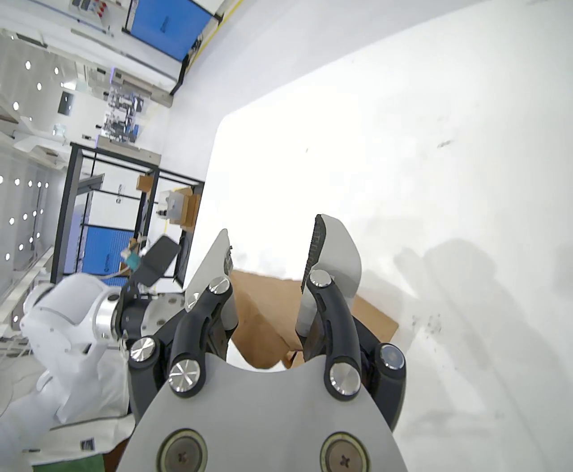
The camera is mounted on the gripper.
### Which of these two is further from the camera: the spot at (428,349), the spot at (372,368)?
The spot at (428,349)

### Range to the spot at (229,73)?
Roughly 2133 millimetres

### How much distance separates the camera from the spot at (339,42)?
Roughly 1121 millimetres

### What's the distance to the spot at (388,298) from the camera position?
Roughly 210 millimetres

